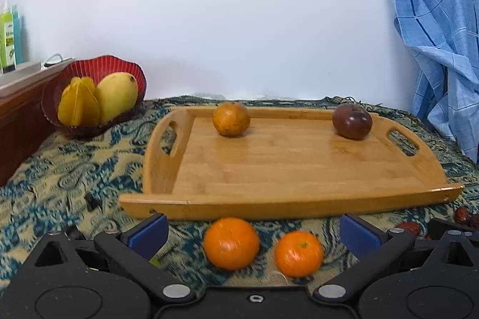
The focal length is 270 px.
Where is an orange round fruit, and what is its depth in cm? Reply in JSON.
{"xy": [232, 243], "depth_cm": 18.0}
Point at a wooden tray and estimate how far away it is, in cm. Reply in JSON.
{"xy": [289, 167], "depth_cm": 30.9}
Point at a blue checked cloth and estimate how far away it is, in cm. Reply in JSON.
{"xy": [465, 21], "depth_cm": 45.6}
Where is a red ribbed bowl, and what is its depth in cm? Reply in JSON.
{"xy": [106, 65], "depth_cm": 49.4}
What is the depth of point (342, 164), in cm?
32.2
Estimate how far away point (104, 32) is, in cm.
55.7
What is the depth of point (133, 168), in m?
0.295
